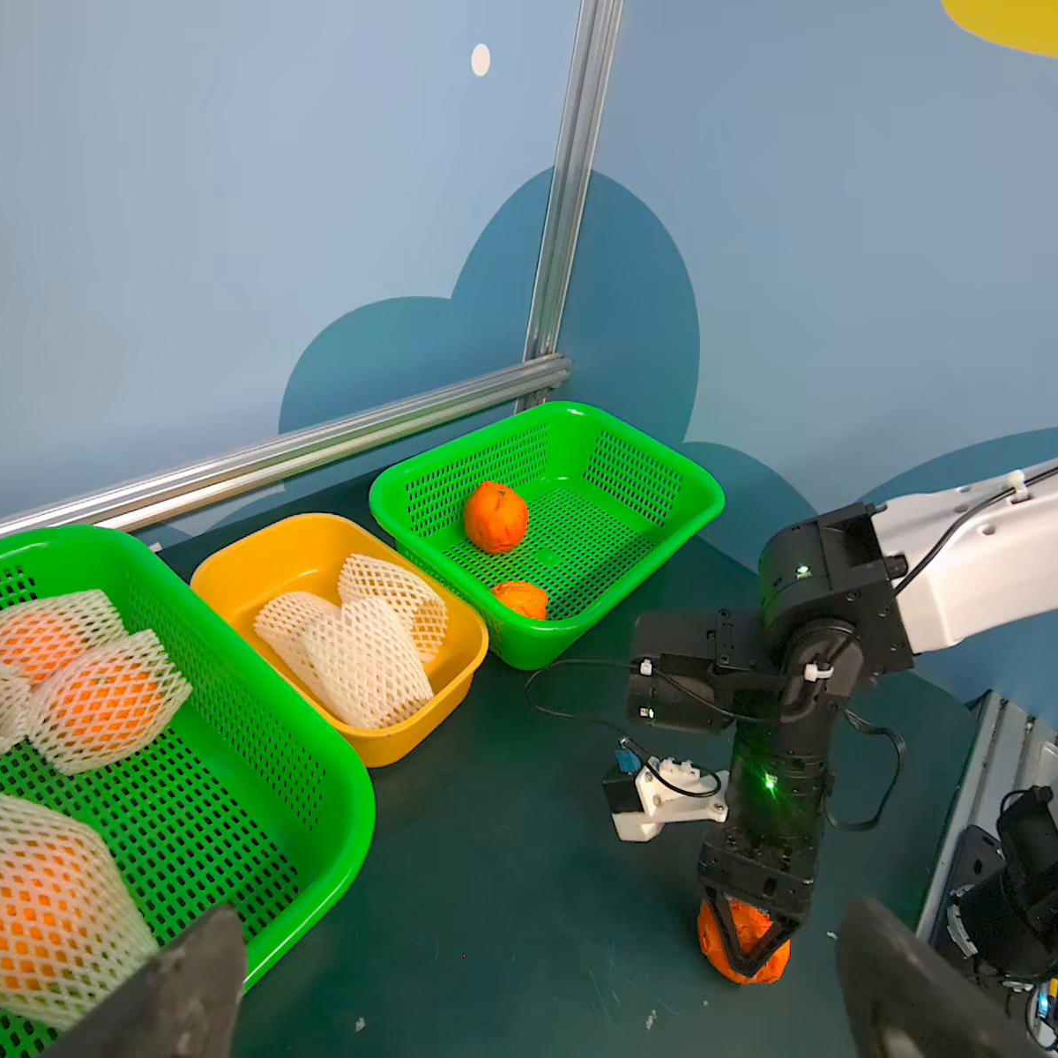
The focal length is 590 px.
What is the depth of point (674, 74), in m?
0.636
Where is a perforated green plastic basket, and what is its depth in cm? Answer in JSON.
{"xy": [619, 497], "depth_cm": 74.9}
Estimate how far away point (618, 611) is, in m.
0.640
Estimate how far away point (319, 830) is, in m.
0.397
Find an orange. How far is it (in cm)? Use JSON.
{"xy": [495, 512], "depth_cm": 63.1}
